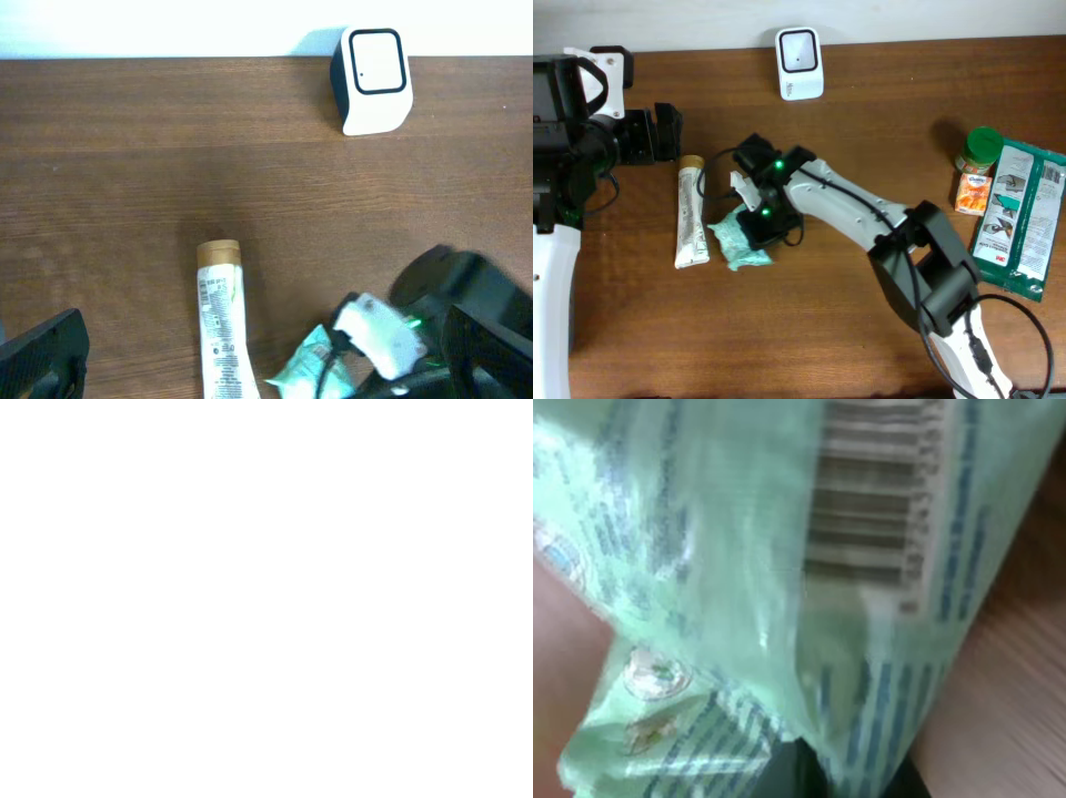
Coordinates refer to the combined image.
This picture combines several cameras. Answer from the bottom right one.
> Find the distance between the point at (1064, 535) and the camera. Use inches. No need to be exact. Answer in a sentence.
In this image, the depth of the point at (1064, 535) is roughly 3 inches.
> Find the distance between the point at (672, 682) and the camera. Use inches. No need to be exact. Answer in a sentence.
In this image, the depth of the point at (672, 682) is roughly 5 inches.
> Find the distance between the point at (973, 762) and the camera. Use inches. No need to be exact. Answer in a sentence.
In this image, the depth of the point at (973, 762) is roughly 4 inches.
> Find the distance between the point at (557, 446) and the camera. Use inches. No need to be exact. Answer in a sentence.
In this image, the depth of the point at (557, 446) is roughly 3 inches.
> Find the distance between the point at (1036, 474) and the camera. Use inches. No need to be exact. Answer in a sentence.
In this image, the depth of the point at (1036, 474) is roughly 3 inches.
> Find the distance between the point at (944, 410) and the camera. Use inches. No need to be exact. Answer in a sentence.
In this image, the depth of the point at (944, 410) is roughly 3 inches.
